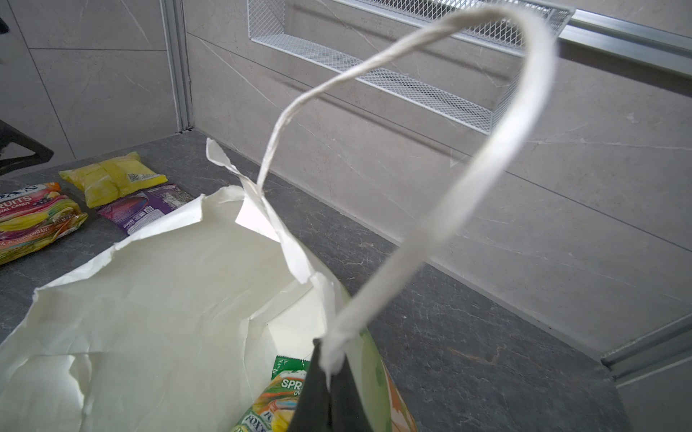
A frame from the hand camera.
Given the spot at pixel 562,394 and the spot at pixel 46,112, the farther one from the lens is the spot at pixel 46,112.
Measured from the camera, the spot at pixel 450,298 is 0.482 m away.
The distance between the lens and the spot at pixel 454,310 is 0.463 m.
